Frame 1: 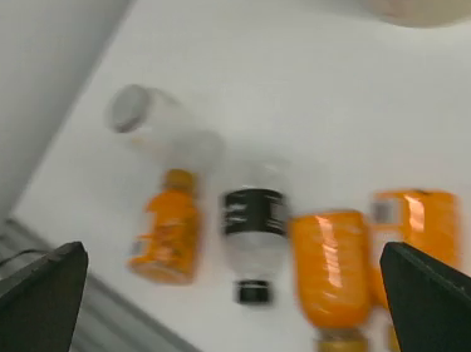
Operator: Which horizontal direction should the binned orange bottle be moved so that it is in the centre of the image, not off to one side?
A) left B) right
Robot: A)
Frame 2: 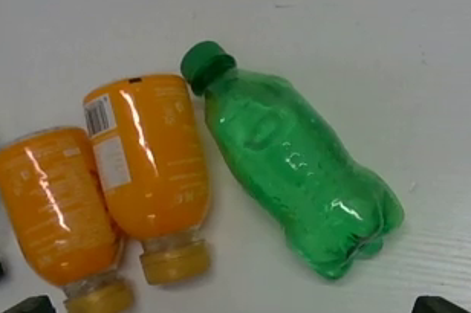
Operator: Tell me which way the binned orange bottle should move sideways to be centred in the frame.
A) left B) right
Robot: B)
